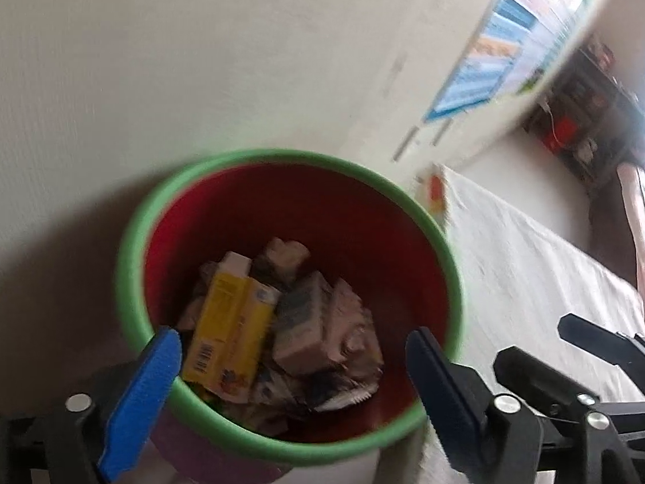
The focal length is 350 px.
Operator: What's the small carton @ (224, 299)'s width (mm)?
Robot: 37 millimeters
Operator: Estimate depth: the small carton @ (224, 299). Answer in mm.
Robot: 323 millimeters
